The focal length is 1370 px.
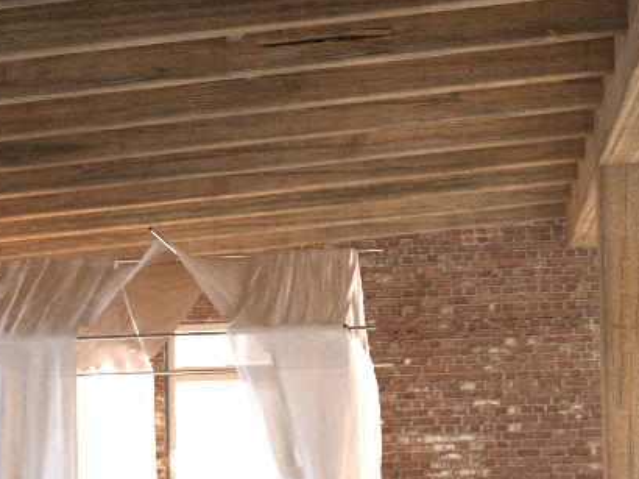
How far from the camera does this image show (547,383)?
1054cm

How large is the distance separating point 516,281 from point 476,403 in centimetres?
99

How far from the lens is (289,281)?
7838 millimetres

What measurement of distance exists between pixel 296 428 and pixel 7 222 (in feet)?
11.9

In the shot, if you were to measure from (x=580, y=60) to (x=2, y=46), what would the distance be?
2.91 meters

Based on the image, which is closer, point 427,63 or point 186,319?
point 427,63

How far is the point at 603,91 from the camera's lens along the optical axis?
25.8 feet

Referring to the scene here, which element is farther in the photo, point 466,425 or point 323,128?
point 466,425

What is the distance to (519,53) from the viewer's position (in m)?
7.36

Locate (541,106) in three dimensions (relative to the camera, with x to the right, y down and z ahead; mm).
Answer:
(1234, -723, 7894)

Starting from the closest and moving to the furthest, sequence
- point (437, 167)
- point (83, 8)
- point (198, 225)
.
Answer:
point (83, 8) → point (437, 167) → point (198, 225)

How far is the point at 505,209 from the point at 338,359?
3.91 m

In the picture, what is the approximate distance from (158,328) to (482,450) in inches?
118

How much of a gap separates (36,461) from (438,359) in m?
4.20

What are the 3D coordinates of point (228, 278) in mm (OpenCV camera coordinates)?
(-516, 223, 7859)

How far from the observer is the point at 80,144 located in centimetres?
815

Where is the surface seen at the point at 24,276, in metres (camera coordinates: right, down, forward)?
(-1.72, 0.22, 8.13)

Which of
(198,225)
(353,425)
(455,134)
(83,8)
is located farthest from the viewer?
(198,225)

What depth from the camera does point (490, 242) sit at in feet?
35.4

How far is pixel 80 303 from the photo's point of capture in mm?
7818

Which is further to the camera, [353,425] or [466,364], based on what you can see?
[466,364]

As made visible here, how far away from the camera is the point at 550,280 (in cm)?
1070

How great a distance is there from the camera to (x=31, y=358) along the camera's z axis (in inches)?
290
